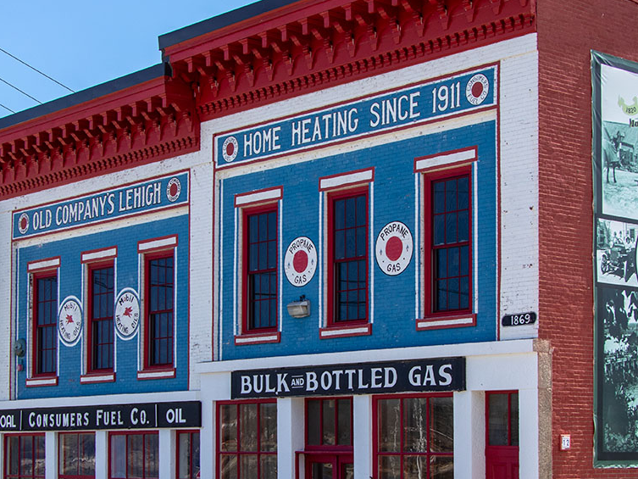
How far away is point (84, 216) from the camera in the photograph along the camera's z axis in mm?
24590

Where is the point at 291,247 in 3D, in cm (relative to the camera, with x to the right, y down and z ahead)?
(-46, 13, 1968)

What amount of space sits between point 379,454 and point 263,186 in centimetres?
529

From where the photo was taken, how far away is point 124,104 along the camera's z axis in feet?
74.8

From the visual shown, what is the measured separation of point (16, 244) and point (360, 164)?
35.2 ft

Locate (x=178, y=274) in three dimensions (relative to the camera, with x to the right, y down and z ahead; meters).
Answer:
(-2.66, 0.66, 22.14)

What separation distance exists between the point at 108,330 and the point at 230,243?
14.6 feet

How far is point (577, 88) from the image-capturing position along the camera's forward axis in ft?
55.7

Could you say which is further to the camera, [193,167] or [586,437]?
[193,167]

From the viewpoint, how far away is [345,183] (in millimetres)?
18878

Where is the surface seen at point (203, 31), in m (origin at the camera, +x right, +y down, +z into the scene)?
(-2.04, -3.66, 20.85)

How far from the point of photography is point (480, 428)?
654 inches

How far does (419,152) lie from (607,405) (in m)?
4.63

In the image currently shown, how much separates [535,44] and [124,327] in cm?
1065

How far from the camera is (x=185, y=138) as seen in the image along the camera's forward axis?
22132 millimetres

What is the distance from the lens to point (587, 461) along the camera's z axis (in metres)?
16.2

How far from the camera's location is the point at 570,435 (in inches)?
629

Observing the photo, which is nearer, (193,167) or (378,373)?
(378,373)

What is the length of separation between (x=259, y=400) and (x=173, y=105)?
5844 millimetres

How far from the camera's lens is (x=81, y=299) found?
79.9 feet
